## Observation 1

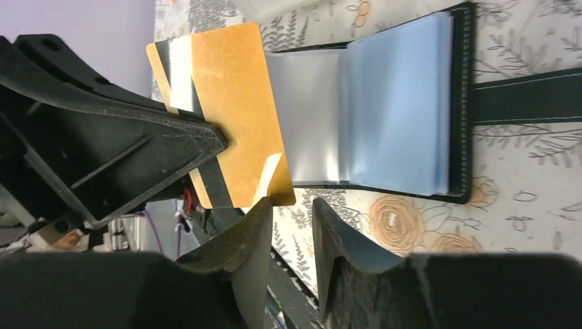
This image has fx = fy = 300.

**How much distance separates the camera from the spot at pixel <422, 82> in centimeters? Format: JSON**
{"answer_cm": 16.1}

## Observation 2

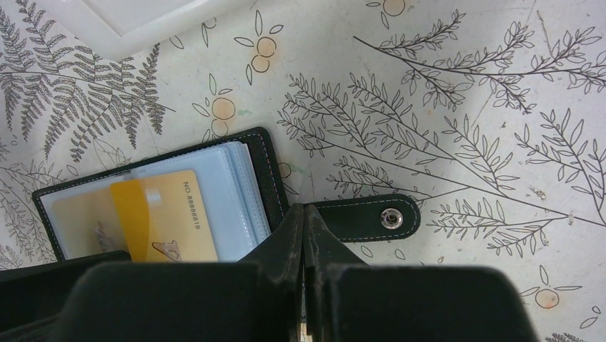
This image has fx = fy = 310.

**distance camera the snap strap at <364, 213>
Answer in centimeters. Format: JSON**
{"answer_cm": 14.4}

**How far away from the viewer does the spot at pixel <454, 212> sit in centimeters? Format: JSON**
{"answer_cm": 13.7}

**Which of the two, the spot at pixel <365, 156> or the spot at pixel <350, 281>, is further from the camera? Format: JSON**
{"answer": "spot at pixel <365, 156>"}

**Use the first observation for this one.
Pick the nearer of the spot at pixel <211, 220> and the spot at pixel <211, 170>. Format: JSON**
{"answer": "spot at pixel <211, 170>"}

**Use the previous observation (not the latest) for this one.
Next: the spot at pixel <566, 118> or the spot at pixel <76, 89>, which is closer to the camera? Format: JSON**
{"answer": "spot at pixel <566, 118>"}

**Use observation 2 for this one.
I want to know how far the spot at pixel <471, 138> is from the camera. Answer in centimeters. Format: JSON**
{"answer_cm": 12.9}

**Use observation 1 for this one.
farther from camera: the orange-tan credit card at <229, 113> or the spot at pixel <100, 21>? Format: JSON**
{"answer": "spot at pixel <100, 21>"}

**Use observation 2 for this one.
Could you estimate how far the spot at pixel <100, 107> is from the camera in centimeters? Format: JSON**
{"answer_cm": 17.2}

